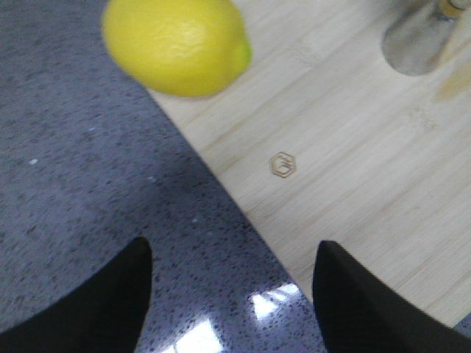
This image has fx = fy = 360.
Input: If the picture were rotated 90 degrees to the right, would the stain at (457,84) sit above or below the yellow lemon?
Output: below
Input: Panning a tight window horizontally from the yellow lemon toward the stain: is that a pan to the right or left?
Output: right
